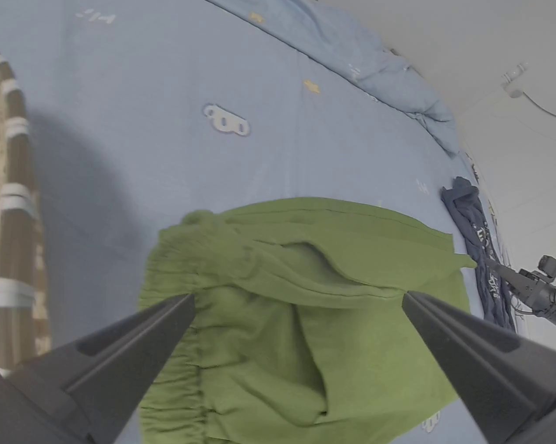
Q1. In terms of distance from the camera, by what margin does point (485, 80) exceed point (418, 213)? Answer in mm.
A1. 425 mm

Q2. how much behind point (212, 191) is point (472, 22)
Answer in mm.
A2. 585 mm

Q3. Distance of point (167, 220) from the lens? Answer in mm.
A3. 158 mm

Q4. Note to self: check how much farther point (386, 209) is from the camera than point (159, 76). Answer in mm.
A4. 100 mm

Q5. Between point (418, 213) and point (212, 191), how far is it? Answer in mm.
A5. 358 mm

